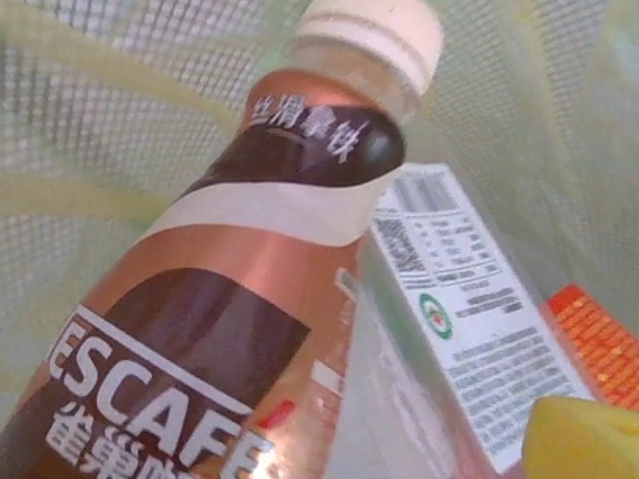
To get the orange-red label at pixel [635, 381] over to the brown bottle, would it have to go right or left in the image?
left
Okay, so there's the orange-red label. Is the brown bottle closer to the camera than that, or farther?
closer
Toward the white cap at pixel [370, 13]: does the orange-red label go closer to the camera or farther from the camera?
closer
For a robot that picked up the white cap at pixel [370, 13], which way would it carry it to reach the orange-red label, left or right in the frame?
right
